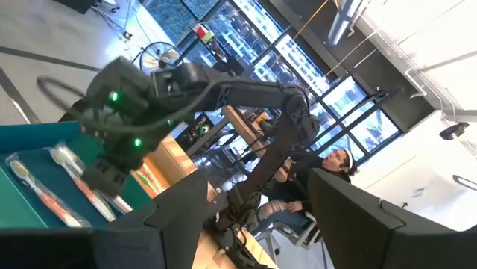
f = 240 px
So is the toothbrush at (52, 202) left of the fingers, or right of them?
I'd say left.
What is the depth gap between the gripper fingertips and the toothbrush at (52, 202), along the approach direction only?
Around 22.6 cm forward.
